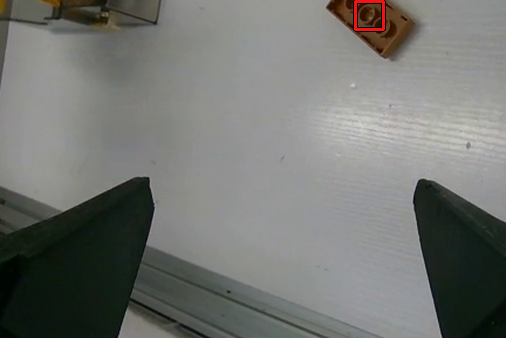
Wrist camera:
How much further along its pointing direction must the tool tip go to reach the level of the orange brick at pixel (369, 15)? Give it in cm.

19.4 centimetres

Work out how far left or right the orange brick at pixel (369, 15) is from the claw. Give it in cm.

right by 5.5 centimetres

